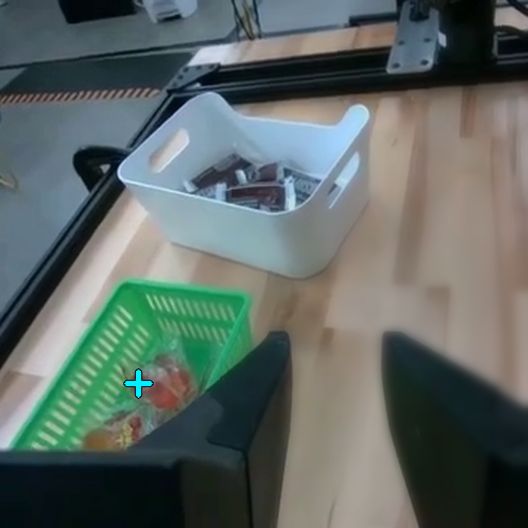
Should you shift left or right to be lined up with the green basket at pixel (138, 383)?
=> It's left for the green basket at pixel (138, 383).
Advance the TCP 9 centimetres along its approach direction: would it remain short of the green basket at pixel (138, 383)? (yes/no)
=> yes
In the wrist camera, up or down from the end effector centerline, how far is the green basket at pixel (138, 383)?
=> Around 12.6 centimetres down, I think.
